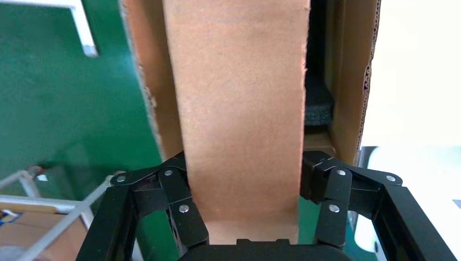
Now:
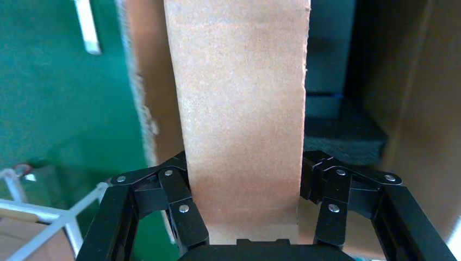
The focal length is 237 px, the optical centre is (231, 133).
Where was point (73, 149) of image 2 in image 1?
[79, 147]
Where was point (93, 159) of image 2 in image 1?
[98, 154]
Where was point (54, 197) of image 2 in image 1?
[65, 192]
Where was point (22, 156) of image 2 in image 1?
[31, 158]
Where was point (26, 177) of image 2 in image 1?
[38, 177]
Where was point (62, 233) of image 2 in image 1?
[79, 221]
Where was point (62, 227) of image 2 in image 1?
[79, 216]
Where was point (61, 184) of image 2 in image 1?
[71, 181]
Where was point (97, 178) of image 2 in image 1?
[105, 173]
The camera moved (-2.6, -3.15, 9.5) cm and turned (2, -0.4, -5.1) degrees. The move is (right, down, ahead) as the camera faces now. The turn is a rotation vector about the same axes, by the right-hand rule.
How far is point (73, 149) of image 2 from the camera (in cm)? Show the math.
In image 1: (79, 147)
Lens distortion: small
With the camera's turn undone = (79, 147) rotated by (-2, 0.4, 5.1) degrees = (80, 142)
Parallax in x = 80 - 73 = 7 px, too small to triangulate
Depth by eye ≈ 115.0 cm
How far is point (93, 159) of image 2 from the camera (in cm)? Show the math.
In image 1: (98, 154)
Lens distortion: small
With the camera's turn undone = (98, 154) rotated by (-2, 0.4, 5.1) degrees = (98, 150)
Parallax in y = 150 - 159 = -9 px, too small to triangulate
Depth by eye ≈ 115.5 cm
